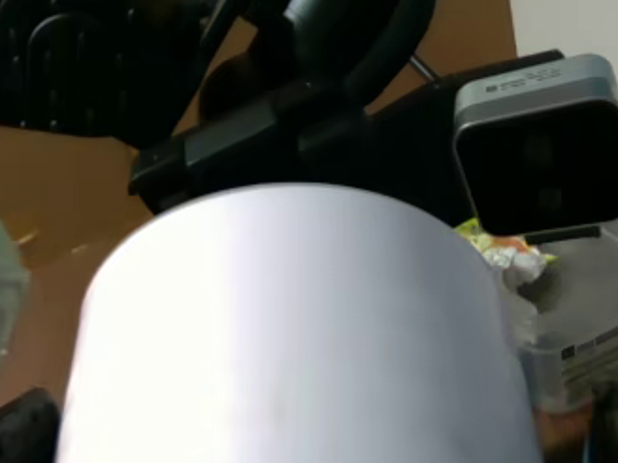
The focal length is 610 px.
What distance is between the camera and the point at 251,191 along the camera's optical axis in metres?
0.09

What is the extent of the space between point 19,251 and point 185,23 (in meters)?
0.80

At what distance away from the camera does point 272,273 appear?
82mm

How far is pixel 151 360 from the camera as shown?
3.14 inches

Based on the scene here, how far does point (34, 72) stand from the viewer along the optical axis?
201 mm

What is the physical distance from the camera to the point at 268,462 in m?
0.07

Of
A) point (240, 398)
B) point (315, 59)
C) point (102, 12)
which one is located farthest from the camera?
point (315, 59)

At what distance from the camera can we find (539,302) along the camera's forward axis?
0.52 m

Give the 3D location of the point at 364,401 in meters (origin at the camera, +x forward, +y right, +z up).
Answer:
(0.072, 0.007, -0.020)

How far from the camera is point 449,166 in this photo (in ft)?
0.59

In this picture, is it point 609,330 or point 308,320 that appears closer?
point 308,320

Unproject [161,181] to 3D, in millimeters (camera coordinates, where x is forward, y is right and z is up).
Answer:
(160, -39, 13)

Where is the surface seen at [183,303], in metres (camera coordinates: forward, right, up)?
(0.083, -0.017, -0.010)

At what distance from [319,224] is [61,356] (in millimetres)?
679

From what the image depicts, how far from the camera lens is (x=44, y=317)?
778 mm

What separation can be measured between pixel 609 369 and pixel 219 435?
0.41 meters

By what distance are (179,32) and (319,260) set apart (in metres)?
0.16

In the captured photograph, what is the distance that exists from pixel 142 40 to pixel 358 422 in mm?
167

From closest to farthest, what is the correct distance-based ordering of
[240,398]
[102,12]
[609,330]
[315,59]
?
[240,398] < [102,12] < [315,59] < [609,330]

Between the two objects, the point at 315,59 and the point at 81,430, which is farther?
the point at 315,59

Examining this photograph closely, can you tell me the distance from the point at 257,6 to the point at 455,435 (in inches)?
7.02

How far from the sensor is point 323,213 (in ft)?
0.29

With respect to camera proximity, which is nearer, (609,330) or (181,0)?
(181,0)
